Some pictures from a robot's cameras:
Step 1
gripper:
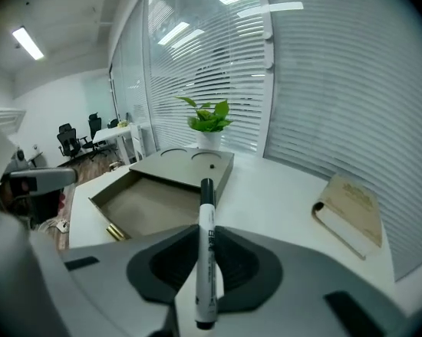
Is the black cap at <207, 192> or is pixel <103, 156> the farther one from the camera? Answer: pixel <103, 156>
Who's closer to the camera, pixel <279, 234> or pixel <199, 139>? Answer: pixel <279, 234>
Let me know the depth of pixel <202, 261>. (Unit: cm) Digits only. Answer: 9.2
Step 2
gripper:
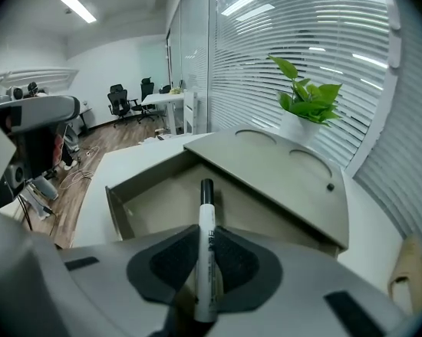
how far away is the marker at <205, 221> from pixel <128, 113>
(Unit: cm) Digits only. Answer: 384.1
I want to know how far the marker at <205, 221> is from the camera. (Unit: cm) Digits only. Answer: 11.3
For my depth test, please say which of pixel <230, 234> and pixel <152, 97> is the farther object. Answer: pixel <152, 97>
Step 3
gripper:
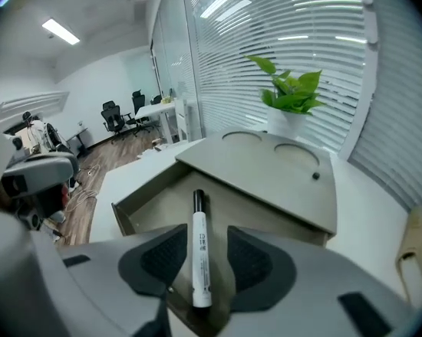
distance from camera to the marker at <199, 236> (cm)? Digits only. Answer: 11.5
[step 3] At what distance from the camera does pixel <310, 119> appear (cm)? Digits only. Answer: 29.4
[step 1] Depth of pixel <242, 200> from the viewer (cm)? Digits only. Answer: 24.4
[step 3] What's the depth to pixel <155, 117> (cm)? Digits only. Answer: 278.4
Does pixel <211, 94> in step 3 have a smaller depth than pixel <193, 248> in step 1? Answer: No
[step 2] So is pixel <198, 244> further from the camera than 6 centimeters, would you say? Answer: Yes
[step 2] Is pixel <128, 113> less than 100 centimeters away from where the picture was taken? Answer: No
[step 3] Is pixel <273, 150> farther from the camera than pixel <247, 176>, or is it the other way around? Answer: pixel <273, 150>
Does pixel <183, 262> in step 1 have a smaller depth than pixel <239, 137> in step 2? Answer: Yes
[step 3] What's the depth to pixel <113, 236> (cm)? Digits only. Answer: 13.2
